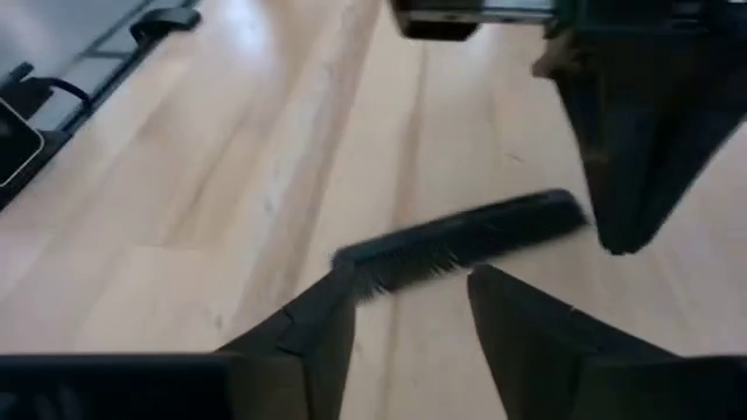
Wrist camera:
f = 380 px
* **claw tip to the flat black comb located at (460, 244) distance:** 79 mm.
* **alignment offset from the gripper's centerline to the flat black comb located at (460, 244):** Right: 30 mm, down: 22 mm.
